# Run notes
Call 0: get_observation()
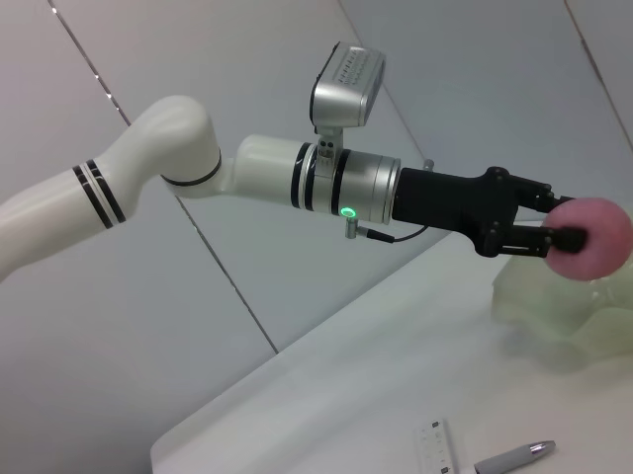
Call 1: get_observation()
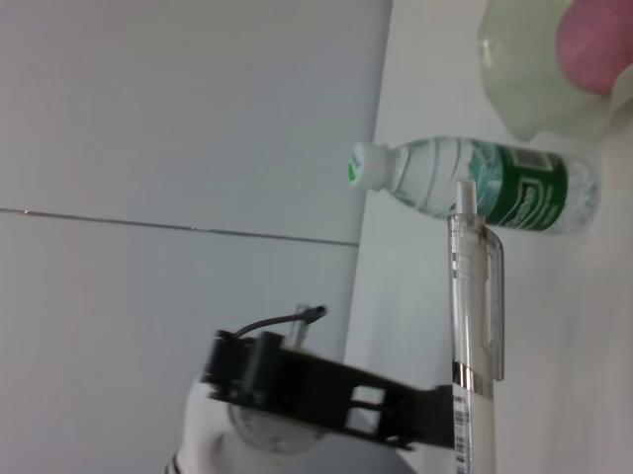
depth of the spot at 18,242 76.6 centimeters
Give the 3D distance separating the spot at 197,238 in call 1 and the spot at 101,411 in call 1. 26.5 centimeters
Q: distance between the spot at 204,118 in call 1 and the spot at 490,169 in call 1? 51.1 centimeters
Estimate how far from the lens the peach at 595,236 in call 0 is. 41.2 centimeters
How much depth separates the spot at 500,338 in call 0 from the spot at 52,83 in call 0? 22.9 centimeters
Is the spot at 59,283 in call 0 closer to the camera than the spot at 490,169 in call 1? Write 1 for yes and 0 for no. 0
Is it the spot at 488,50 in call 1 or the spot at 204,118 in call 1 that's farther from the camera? the spot at 204,118 in call 1
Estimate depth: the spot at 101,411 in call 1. 81.5 centimeters
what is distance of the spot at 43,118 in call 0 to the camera 80.3 centimeters
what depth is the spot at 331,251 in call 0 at 93.9 centimeters
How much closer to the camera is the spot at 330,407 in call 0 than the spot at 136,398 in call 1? 19.0 centimeters
